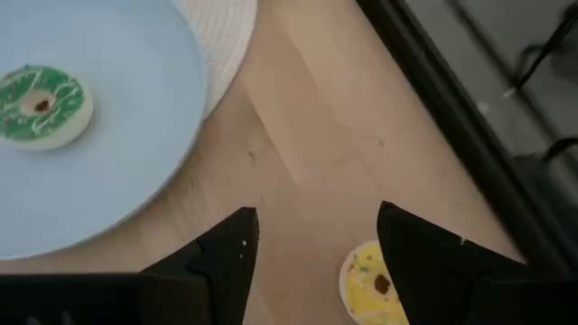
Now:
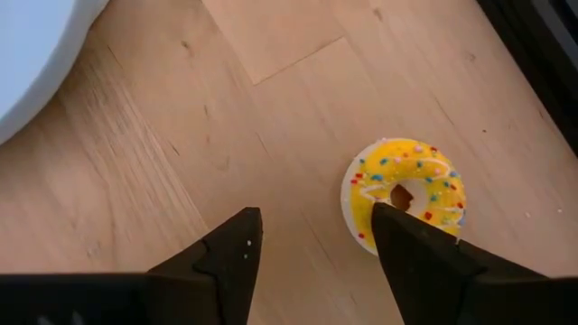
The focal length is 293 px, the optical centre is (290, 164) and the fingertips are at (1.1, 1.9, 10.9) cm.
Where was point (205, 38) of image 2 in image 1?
[264, 150]
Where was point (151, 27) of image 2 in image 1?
[228, 142]
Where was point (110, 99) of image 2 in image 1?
[197, 191]
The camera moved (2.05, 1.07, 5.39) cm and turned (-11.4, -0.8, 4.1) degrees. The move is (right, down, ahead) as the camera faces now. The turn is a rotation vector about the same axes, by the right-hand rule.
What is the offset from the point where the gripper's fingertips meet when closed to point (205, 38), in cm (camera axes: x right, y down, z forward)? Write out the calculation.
Same point in image 1: (264, 150)
Lens distortion: small
Corrected for the turn = (264, 150) rotated by (11.4, 0.8, -4.1) degrees = (264, 92)
Shift in x = 264 − 205 = 59 px
Pixels from centre = 264 − 290 = -26 px
Depth = (focal length × move right − pixels from centre × move ahead) ÷ shift = (293 × 2.05 − (-26) × 5.39) ÷ 59 = (600.65 − (-140.14)) ÷ 59 = 740.79 ÷ 59 = 12.6 cm
Right of the camera = (x − centre x) × depth ÷ focal length = (205 − 290) × 12.6 ÷ 293 = -3.7 cm
Down from the camera = (y − centre y) × depth ÷ focal length = (38 − 164) × 12.6 ÷ 293 = -5.4 cm
From the fingertips = (right, down, depth) − fingertips = (-3.7, -5.4, 12.6) − (1.1, 1.9, 10.9) = (-4.8, -7.3, 1.7) cm
Is that point where the fingertips would close? no
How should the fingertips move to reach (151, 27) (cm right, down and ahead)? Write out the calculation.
Same point in image 1: (228, 142)
Lens distortion: small
Corrected for the turn = (228, 142) rotated by (11.4, 0.8, -4.1) degrees = (227, 86)
Shift in x = 227 − 151 = 76 px
Pixels from centre = 227 − 290 = -63 px
Depth = (focal length × move right − pixels from centre × move ahead) ÷ shift = (293 × 2.05 − (-63) × 5.39) ÷ 76 = (600.65 − (-339.57)) ÷ 76 = 940.22 ÷ 76 = 12.4 cm
Right of the camera = (x − centre x) × depth ÷ focal length = (151 − 290) × 12.4 ÷ 293 = -5.9 cm
Down from the camera = (y − centre y) × depth ÷ focal length = (27 − 164) × 12.4 ÷ 293 = -5.8 cm
From the fingertips = (right, down, depth) − fingertips = (-5.9, -5.8, 12.4) − (1.1, 1.9, 10.9) = (-7.0, -7.7, 1.5) cm
Is that point where the fingertips would close? no
